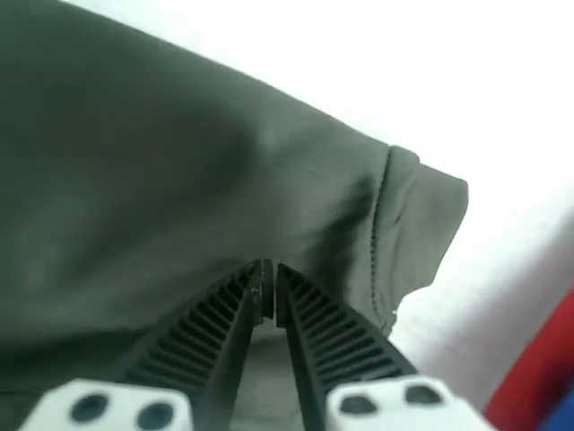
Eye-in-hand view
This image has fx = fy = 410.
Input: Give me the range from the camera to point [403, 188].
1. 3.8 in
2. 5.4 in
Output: 2
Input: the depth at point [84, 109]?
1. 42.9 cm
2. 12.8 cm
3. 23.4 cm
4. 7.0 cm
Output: 2
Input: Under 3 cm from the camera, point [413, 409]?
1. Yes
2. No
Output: 2
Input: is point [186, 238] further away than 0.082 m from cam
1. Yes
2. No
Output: 1
